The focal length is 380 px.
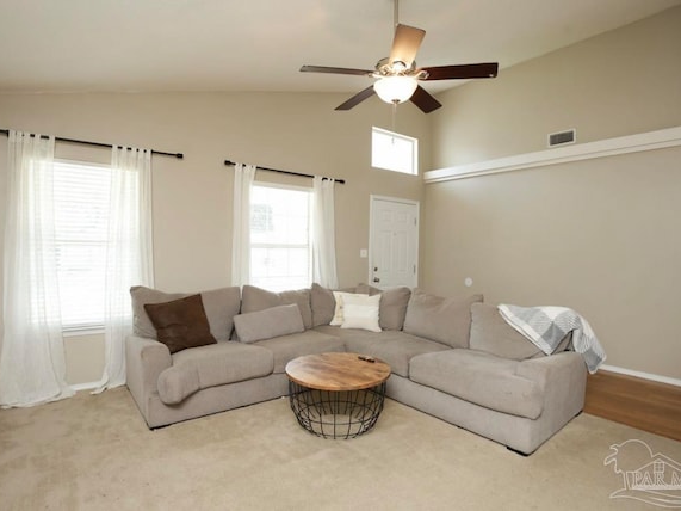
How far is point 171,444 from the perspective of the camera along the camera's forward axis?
2.56m

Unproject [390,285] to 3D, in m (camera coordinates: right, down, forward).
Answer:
(0.77, 0.46, 5.85)

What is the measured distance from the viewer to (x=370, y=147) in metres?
5.51

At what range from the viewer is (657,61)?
4.11m

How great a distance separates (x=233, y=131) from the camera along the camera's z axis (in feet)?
14.2

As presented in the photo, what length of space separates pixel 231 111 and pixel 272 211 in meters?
1.21

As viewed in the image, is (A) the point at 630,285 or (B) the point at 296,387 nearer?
(B) the point at 296,387

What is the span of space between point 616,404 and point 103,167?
5101 mm

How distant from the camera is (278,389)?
338cm

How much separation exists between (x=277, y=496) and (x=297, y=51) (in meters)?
3.48

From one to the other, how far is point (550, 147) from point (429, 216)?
1.97 m

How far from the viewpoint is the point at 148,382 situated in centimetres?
279

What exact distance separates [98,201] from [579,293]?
535 centimetres

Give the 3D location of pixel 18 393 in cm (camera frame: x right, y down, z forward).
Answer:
(-263, 112, 313)

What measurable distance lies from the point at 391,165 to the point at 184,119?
10.0 ft

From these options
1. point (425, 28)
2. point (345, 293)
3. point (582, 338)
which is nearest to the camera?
point (582, 338)

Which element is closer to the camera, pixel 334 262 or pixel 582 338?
pixel 582 338

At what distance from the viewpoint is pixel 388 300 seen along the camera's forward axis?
13.9 ft

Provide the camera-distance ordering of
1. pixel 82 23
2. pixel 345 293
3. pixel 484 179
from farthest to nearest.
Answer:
pixel 484 179 > pixel 345 293 > pixel 82 23

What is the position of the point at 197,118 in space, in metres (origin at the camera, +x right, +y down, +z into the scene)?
(-1.53, -1.46, 4.10)

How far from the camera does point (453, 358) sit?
301cm

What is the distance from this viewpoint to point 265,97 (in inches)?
179

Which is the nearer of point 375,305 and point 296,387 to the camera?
point 296,387
